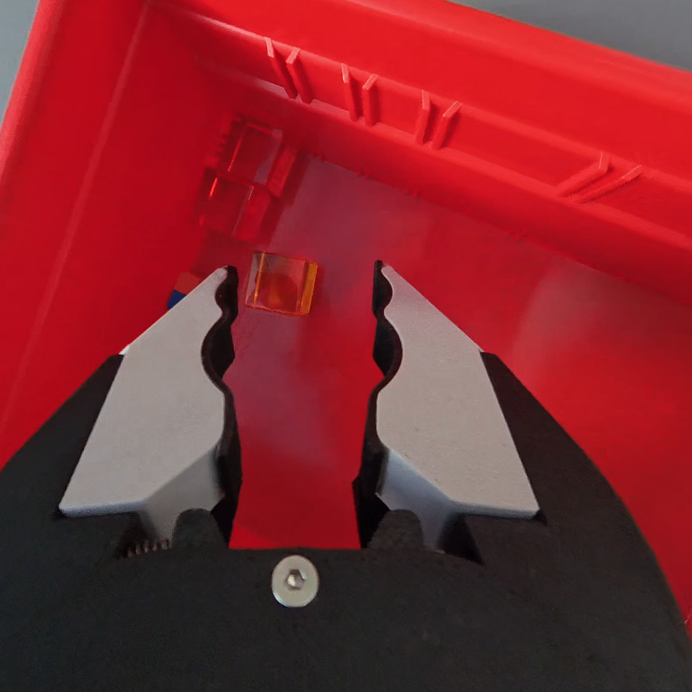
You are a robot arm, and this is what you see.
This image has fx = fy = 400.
Please identify which of the surface at (124, 593) and the surface at (319, 23) is nearest the camera. The surface at (124, 593).
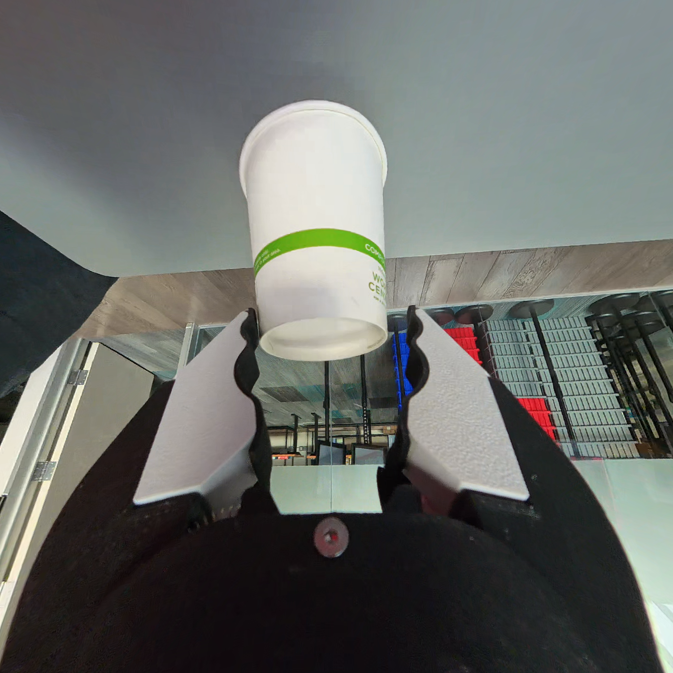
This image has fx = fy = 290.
Please identify which of the surface at (280, 372) and the surface at (619, 475) is nearest the camera. The surface at (619, 475).
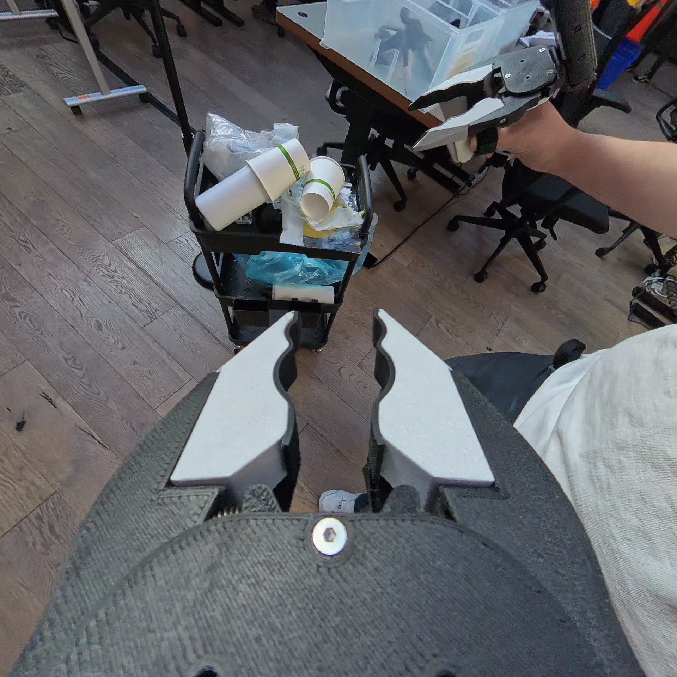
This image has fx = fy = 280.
Please identify which of the surface at (357, 358) and the surface at (521, 272) is nearest the camera. The surface at (357, 358).
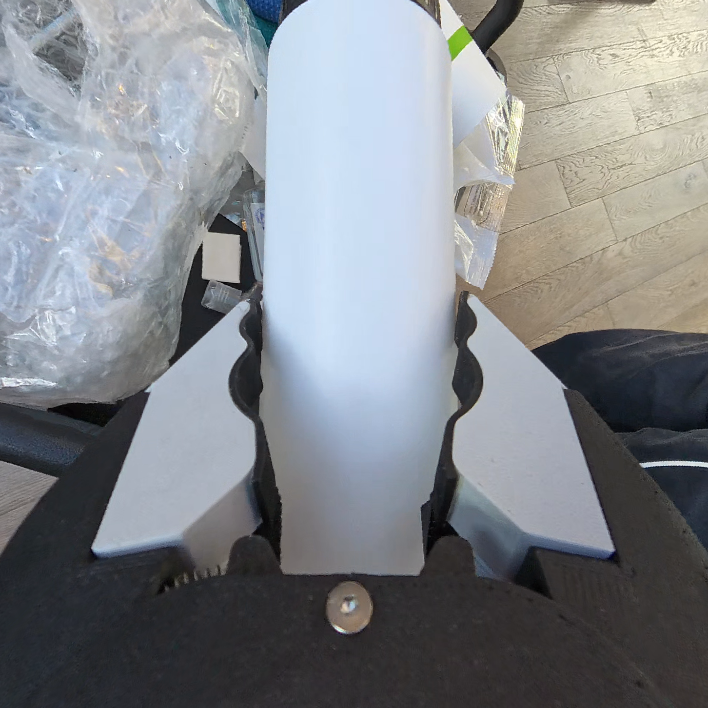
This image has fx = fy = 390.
Please identify which of the surface at (382, 178) and the surface at (644, 13) is nearest the camera. The surface at (382, 178).
